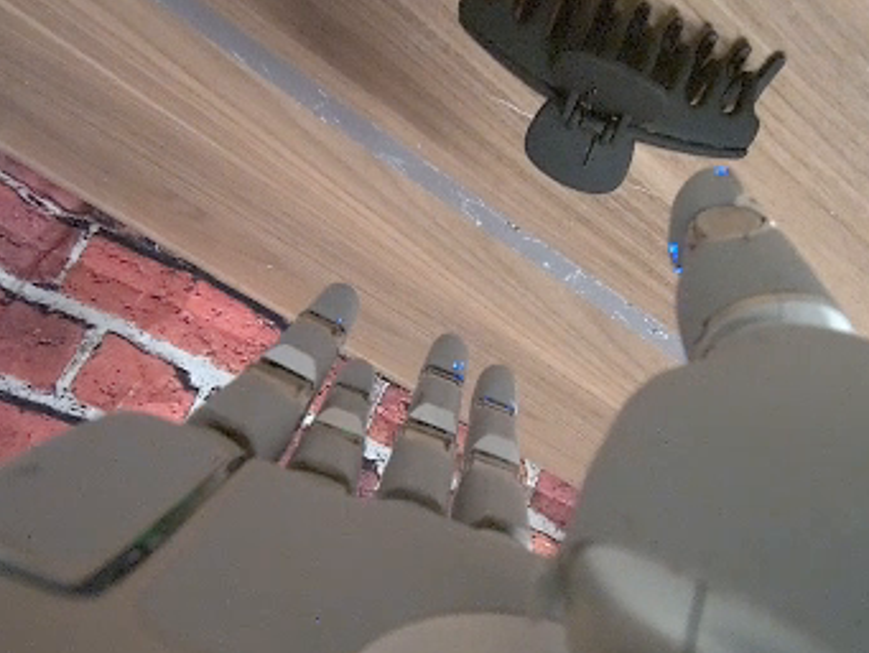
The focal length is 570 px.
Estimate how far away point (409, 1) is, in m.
0.228
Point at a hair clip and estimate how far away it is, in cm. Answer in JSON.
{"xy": [617, 65], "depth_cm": 17.3}
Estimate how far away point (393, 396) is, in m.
0.579
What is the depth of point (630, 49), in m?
0.189
